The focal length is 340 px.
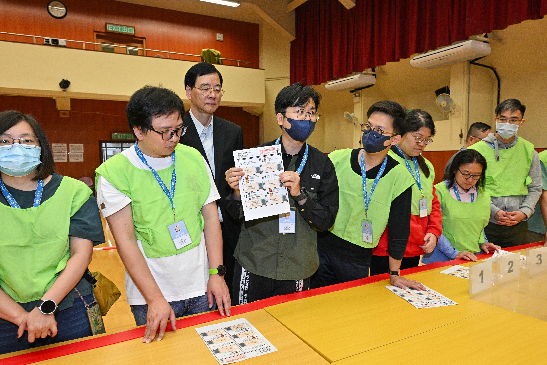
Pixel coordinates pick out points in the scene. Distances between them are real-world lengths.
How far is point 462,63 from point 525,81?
1.04 m

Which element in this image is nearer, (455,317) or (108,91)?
(455,317)

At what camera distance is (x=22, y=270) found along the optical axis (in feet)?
4.08

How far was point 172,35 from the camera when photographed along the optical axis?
10.2 m

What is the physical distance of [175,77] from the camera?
28.3 ft

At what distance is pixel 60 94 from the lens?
7582 mm

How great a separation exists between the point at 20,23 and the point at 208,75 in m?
9.35

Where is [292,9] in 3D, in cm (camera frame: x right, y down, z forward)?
(54, -484, 955)

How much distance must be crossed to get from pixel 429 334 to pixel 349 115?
8073 millimetres

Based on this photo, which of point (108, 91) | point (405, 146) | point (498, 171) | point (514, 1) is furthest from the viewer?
point (108, 91)

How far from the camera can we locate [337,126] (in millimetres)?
10320

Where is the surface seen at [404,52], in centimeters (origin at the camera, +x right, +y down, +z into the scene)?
(251, -249, 652)

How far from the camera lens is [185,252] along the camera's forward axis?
147 cm

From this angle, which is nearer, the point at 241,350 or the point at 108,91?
the point at 241,350

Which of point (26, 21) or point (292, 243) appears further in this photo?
point (26, 21)

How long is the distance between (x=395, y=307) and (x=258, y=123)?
405 inches

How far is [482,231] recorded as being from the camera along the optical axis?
2438mm

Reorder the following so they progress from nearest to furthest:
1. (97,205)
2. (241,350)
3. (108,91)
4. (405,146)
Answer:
(241,350) → (97,205) → (405,146) → (108,91)

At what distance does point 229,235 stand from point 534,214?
3071 millimetres

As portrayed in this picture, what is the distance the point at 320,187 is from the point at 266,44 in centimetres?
1021

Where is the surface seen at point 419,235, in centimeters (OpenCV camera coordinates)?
(94, 34, 219)

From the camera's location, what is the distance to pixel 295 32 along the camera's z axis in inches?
384

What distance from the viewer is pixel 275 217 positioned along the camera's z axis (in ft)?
5.50
